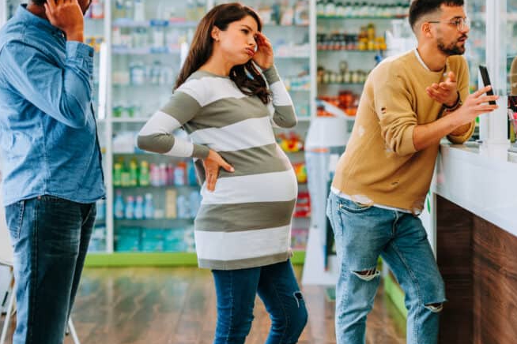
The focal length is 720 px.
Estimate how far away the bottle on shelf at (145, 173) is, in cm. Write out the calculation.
Edge pixels: (144, 160), (144, 186)
Actual span ≈ 23.5 cm
Span in pixels = 186 − 160 = 26 px
Distance from the camera = focal length × actual span ÷ span in pixels = 720 × 23.5 ÷ 26 = 650.8 cm
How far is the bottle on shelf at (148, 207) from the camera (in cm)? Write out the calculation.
Edge pixels: (149, 192), (149, 219)
Actual span ≈ 23.6 cm
Span in pixels = 219 − 192 = 27 px
Distance from the camera = focal length × actual span ÷ span in pixels = 720 × 23.6 ÷ 27 = 629.3 cm
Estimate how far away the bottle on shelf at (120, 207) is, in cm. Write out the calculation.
Edge pixels: (119, 192), (119, 218)
Actual span ≈ 23.4 cm
Span in pixels = 218 − 192 = 26 px
Distance from the camera = focal length × actual span ÷ span in pixels = 720 × 23.4 ÷ 26 = 648.0 cm
